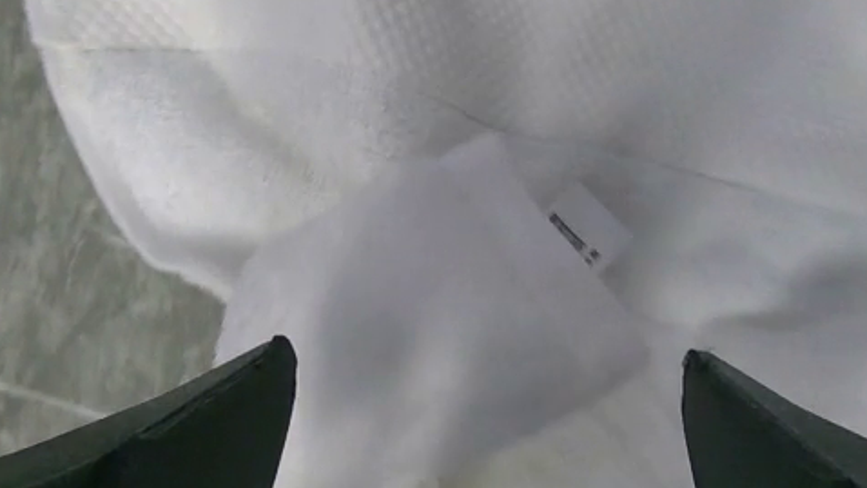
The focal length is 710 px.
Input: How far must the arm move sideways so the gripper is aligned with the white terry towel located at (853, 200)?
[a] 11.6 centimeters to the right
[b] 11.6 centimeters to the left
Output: a
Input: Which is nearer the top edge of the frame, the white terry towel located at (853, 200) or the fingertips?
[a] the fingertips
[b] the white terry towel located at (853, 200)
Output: b
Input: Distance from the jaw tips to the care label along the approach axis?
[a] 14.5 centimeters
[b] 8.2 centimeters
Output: b
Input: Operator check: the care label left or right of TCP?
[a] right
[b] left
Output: a
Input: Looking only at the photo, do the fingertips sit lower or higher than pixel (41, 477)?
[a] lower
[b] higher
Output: b
